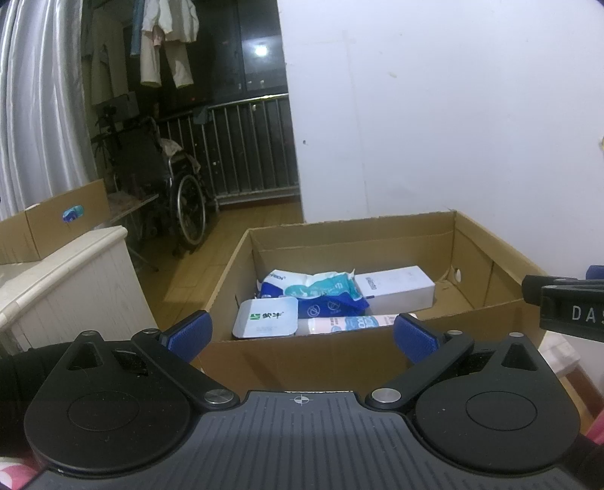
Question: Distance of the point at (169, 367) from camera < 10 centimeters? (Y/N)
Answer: Y

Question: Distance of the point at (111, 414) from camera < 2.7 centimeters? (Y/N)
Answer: N

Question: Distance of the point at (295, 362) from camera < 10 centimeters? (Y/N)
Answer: N

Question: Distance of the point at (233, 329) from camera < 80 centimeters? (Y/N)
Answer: Y

